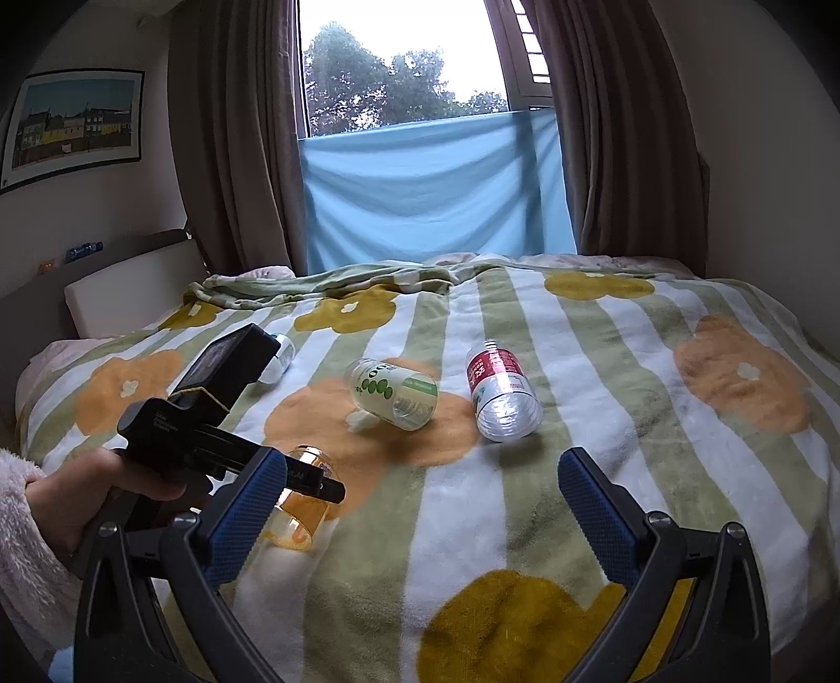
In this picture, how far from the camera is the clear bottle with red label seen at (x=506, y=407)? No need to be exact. around 29 centimetres
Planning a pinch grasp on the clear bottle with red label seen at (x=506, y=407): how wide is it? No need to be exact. around 6 centimetres
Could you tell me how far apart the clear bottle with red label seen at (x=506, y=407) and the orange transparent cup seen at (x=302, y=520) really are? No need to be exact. around 20 centimetres
